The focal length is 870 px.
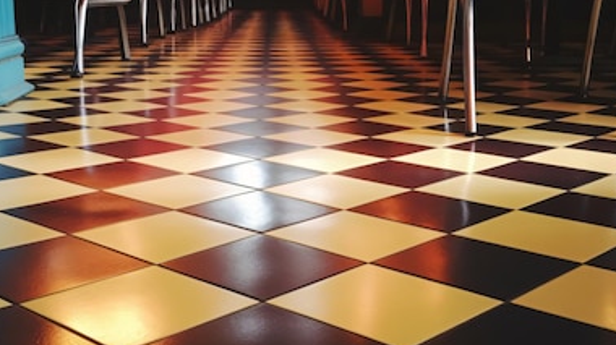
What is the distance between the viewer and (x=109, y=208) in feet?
5.48

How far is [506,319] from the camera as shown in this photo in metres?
1.14

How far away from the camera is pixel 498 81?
150 inches

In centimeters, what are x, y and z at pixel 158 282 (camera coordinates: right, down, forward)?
(-22, 16, 126)

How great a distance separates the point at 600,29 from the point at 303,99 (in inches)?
134

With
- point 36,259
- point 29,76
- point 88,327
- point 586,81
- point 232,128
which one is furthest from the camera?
point 29,76

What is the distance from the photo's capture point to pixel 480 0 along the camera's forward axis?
19.8 feet

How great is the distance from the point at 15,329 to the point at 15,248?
352mm

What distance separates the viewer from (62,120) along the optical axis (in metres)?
2.72

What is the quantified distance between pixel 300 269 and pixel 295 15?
9701 mm

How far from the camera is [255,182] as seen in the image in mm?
1901

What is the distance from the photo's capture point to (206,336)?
107cm

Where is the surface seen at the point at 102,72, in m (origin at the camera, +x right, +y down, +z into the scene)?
(-0.99, -0.48, 4.15)

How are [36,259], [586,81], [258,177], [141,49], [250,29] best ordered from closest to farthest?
[36,259]
[258,177]
[586,81]
[141,49]
[250,29]

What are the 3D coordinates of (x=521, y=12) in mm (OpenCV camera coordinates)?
(1497, -1128, 6104)

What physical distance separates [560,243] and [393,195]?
1.35 ft

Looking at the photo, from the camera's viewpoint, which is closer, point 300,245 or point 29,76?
point 300,245

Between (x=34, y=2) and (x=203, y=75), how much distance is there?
415 cm

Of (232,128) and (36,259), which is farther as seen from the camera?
(232,128)

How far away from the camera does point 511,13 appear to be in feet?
20.1

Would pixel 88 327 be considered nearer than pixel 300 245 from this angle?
Yes

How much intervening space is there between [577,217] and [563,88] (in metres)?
2.07

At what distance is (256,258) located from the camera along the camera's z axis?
138 cm
